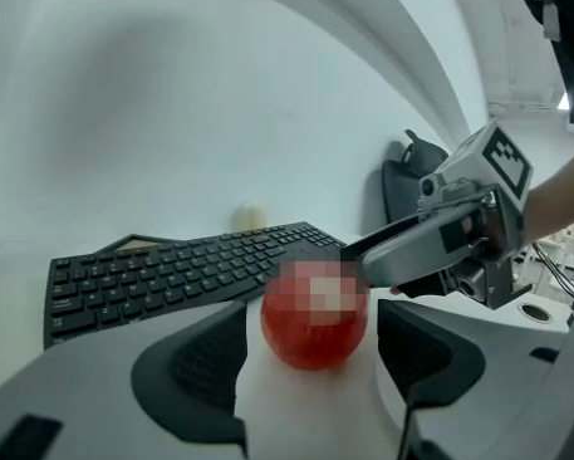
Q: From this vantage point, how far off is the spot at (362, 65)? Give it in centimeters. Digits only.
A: 47.6
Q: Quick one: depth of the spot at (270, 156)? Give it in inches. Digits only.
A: 16.0
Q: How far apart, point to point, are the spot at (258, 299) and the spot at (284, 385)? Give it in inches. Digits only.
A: 3.8
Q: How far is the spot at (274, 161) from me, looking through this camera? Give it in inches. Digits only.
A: 16.3
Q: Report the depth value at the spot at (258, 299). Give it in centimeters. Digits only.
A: 20.8
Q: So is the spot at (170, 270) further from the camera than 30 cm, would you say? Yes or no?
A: no
